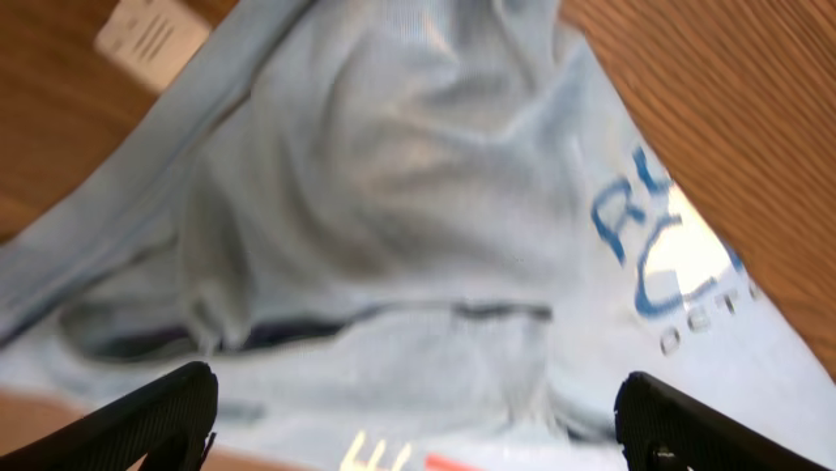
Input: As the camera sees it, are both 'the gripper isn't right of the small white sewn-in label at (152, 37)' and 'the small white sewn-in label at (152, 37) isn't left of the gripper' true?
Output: no
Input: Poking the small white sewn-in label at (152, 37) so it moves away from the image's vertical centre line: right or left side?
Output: right
